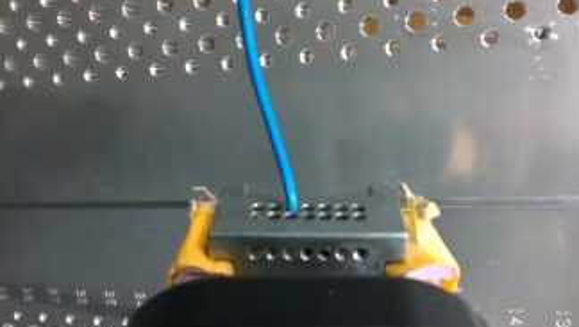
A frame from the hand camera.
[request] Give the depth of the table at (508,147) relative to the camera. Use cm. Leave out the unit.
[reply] 23.0
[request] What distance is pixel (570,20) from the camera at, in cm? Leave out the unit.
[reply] 21.7
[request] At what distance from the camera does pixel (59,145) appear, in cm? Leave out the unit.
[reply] 30.9
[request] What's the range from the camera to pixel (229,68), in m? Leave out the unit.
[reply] 0.269
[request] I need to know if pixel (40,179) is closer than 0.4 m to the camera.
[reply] Yes.
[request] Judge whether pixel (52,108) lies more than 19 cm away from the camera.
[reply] Yes.
